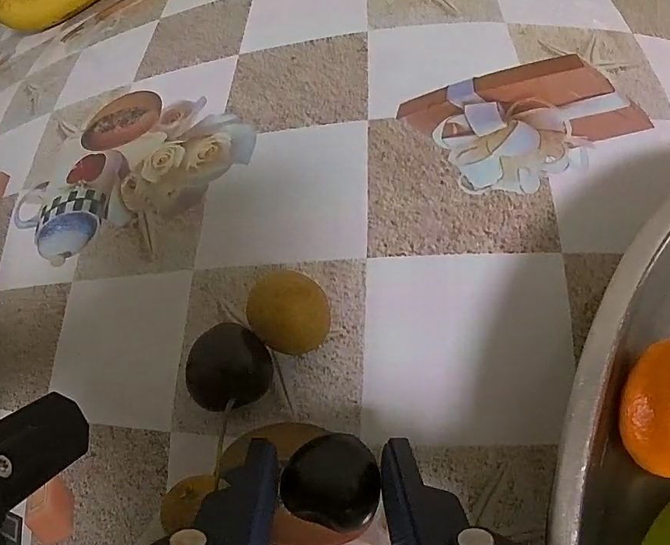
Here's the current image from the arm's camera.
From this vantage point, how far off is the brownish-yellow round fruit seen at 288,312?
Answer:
Around 5.2 inches.
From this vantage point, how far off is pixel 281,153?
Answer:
Around 7.2 inches.
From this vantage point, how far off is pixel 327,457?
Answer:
Around 4.5 inches.
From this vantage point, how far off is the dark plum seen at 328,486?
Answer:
Around 4.3 inches.
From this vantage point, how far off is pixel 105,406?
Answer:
Around 6.2 inches.
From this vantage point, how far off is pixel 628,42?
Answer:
Around 6.8 inches.
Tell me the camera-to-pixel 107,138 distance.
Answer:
Around 8.7 inches.
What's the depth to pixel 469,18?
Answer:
Around 7.7 inches.
